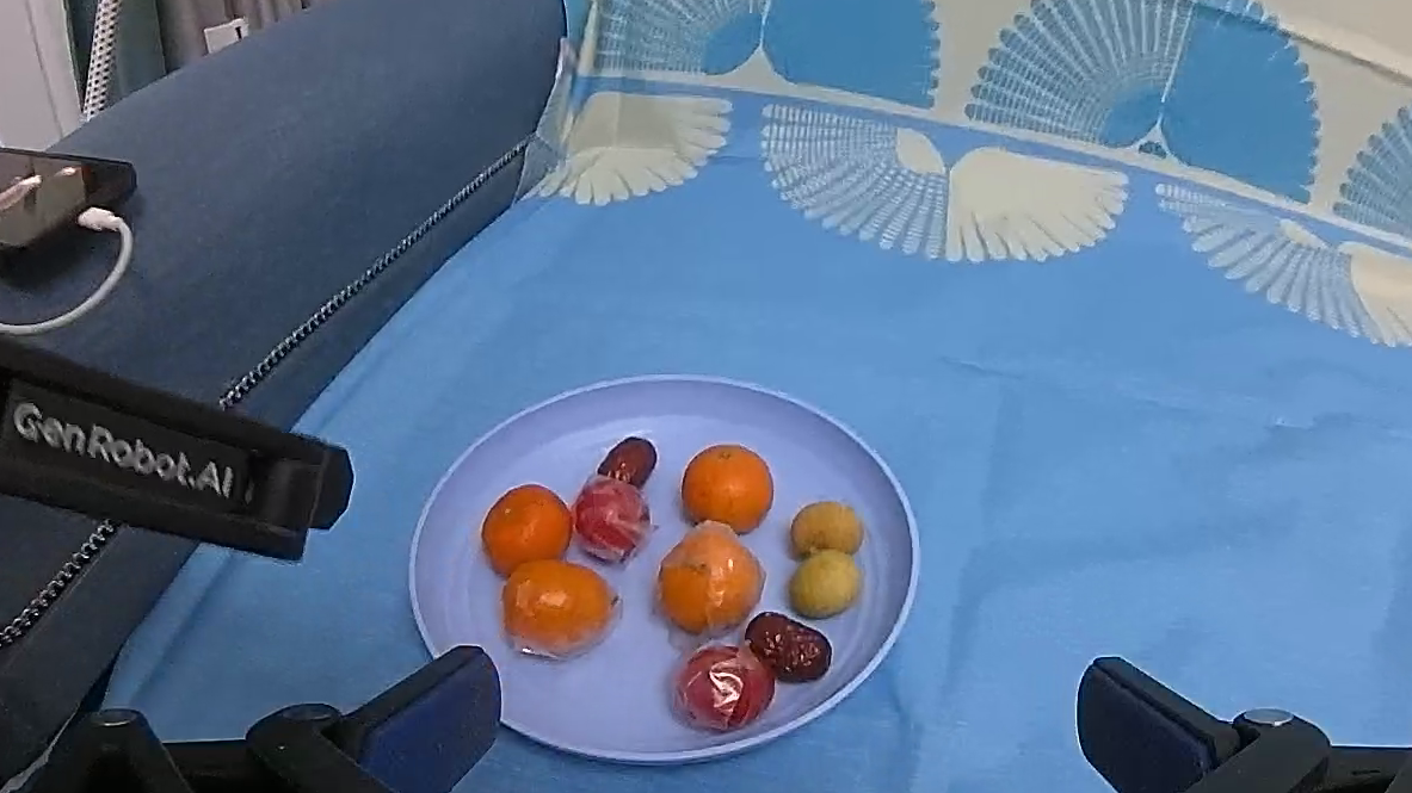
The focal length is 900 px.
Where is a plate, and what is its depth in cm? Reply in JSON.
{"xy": [602, 702], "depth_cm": 30.9}
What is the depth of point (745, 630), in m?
0.34
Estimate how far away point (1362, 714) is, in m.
0.30
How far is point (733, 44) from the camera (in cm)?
63.3
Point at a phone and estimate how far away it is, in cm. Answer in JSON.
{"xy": [57, 186], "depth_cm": 28.3}
